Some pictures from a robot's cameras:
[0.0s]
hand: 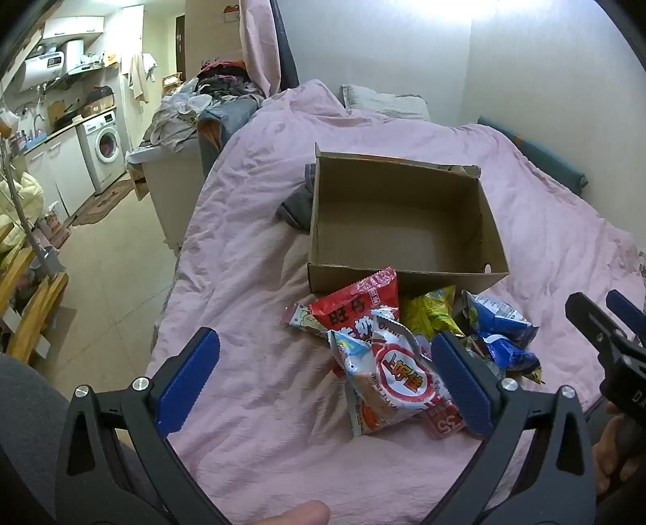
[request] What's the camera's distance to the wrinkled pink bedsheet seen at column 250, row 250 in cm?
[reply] 39.5
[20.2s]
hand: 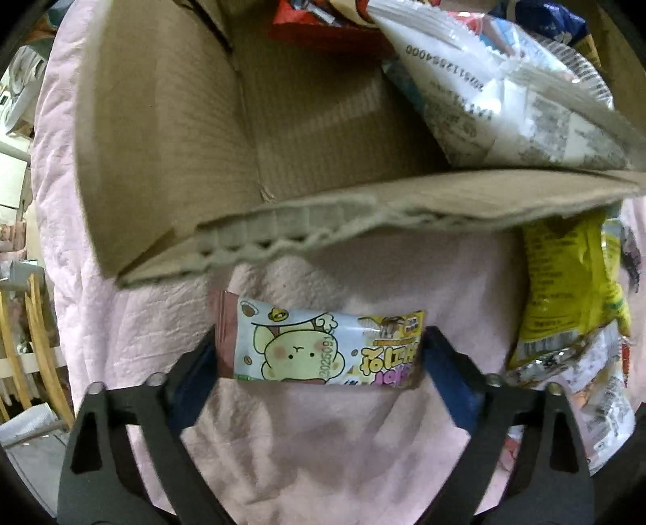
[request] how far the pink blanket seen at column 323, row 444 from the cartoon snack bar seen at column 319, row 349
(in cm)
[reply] 4.8
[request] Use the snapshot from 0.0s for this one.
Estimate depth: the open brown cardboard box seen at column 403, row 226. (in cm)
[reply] 42.2
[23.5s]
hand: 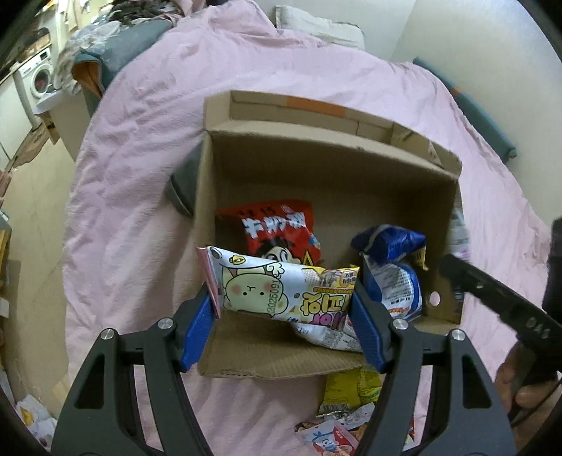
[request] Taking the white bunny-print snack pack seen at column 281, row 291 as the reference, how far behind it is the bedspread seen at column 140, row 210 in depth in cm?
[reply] 14.8
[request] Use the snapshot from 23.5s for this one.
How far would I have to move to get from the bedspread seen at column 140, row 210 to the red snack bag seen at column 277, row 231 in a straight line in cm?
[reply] 19.5
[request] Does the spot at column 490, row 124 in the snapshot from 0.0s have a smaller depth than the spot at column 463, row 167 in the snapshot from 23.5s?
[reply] Nope.
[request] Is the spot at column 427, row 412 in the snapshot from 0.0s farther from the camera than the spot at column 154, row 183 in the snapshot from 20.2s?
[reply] Yep.
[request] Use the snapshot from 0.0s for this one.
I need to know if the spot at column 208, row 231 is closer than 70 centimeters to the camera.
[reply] Yep.
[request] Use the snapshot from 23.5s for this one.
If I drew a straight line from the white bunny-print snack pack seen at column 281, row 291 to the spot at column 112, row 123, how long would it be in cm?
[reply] 34.8
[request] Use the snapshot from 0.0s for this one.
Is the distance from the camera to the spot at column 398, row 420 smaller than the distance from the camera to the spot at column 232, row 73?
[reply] Yep.
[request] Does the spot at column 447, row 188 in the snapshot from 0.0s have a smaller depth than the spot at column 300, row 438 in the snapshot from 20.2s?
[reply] Nope.
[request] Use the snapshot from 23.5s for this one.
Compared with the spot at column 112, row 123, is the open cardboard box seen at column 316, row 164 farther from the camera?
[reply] Nope.
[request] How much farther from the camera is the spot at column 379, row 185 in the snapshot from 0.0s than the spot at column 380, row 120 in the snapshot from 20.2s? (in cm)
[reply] 30.2
